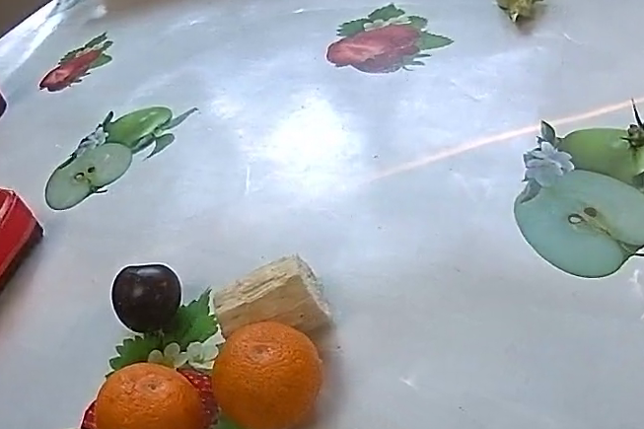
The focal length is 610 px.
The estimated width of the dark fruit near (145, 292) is 2.8 cm.
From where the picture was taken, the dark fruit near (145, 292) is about 22.9 cm away.
